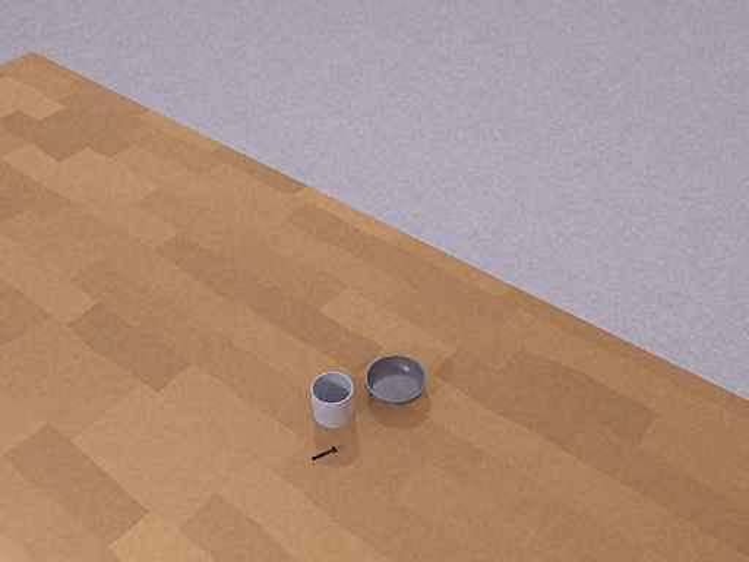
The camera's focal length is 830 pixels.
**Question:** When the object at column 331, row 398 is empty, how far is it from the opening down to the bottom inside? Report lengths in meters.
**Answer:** 0.041m

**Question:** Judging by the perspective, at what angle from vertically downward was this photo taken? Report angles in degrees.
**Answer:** 47 deg

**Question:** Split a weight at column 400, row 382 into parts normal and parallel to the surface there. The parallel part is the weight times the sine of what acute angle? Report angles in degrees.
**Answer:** 0 deg

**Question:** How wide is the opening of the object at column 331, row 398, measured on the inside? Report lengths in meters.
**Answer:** 0.045m

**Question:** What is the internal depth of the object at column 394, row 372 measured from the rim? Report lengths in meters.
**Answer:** 0.016m

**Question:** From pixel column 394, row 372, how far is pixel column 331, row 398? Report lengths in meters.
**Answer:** 0.085m

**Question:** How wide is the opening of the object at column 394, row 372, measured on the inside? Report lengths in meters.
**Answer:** 0.069m

